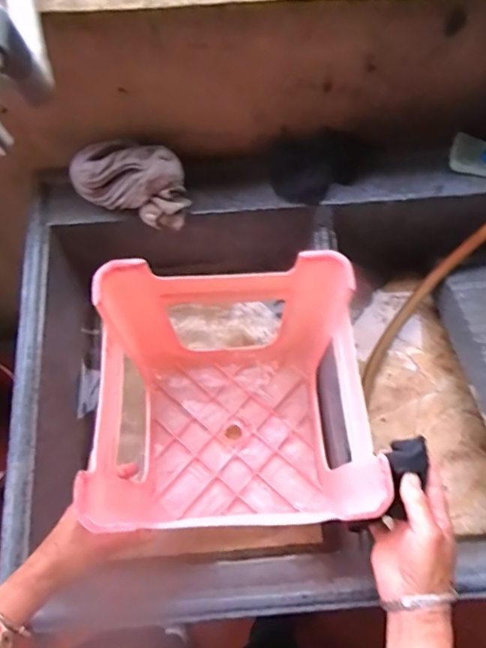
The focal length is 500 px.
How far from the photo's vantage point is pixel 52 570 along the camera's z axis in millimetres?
466

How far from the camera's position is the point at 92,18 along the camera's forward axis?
52.0 cm

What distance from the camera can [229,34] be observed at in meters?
0.56

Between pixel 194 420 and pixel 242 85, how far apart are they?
459mm

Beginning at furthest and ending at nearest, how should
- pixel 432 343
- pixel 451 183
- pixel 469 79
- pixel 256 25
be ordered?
pixel 432 343 → pixel 451 183 → pixel 469 79 → pixel 256 25

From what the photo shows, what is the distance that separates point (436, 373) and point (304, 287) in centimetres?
30.8

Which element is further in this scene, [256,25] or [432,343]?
[432,343]

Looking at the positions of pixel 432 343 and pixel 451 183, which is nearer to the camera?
pixel 451 183

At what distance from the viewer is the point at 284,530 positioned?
711 mm

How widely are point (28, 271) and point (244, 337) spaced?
32.8 centimetres

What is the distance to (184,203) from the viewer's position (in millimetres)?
670

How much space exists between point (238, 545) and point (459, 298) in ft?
1.58

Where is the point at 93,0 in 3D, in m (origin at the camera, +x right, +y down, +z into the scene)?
(-0.158, -0.343, 0.530)

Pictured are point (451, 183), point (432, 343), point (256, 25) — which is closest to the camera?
point (256, 25)

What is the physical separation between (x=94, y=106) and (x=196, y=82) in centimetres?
13.2

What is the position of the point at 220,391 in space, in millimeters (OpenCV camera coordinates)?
(-34, 101, 751)

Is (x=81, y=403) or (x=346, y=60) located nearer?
(x=346, y=60)

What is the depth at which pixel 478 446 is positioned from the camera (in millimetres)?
750

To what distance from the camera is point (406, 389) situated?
2.596 feet

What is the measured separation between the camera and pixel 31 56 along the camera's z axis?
429mm

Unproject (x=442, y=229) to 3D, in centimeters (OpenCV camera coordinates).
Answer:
(31.8, -15.0, 79.9)

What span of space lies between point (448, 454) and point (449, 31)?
1.847 feet

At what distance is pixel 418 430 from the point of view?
29.98 inches
